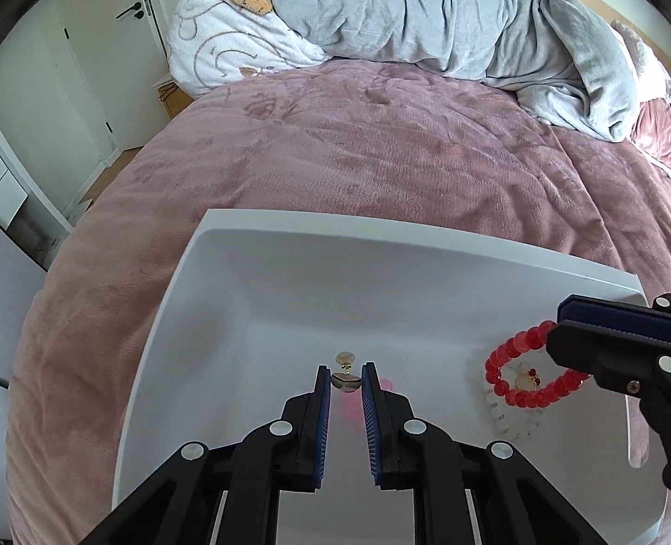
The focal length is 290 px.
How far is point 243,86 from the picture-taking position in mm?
452

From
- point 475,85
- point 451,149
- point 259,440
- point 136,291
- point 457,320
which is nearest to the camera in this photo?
point 259,440

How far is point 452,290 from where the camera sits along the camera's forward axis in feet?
0.484

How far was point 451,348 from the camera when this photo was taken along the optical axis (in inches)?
7.61

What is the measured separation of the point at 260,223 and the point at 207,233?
0.029 m

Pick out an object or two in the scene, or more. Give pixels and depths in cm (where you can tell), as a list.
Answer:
- grey duvet (455, 28)
- small gold earring (344, 382): 11.8 cm
- wide bed (385, 158): 31.0 cm
- red bead bracelet (520, 372)
- pale bead bracelet (501, 414)
- white tray (227, 279): 15.7 cm

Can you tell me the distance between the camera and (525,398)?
108 mm

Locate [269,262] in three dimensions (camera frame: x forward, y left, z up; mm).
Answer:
(150, 35, 5)

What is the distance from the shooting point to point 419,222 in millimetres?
263

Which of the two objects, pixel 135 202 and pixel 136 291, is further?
pixel 135 202

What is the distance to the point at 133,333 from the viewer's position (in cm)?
18.6

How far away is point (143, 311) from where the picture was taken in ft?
0.650

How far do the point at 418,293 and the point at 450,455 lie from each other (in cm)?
10.3

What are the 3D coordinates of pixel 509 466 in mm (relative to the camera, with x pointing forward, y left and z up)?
(51, -46, -49)

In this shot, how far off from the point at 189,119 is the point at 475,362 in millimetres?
503

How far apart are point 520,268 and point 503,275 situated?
11 mm

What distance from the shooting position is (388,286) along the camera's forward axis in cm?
15.3

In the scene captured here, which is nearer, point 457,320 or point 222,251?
point 222,251
